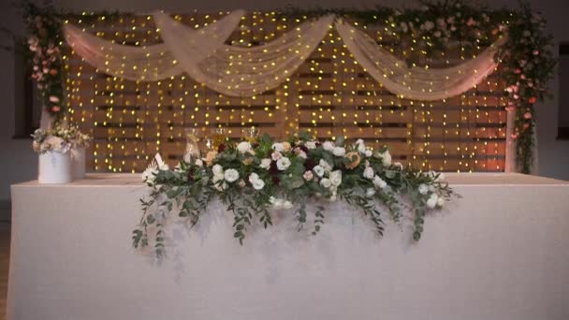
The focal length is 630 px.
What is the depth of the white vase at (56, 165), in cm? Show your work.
Edge pixels: (38, 167), (71, 167)
Real size ~ 14.5 cm
Apparent size = 71 - 38 = 33 px
Distance = focal length * real size / apparent size = 630 * 14.5 / 33 = 276.8 cm
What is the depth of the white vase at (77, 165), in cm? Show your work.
Edge pixels: (77, 147), (79, 179)
Real size ~ 15.4 cm
Apparent size = sqrt((79 - 77)**2 + (179 - 147)**2) = 32 px
Distance = focal length * real size / apparent size = 630 * 15.4 / 32 = 303.2 cm
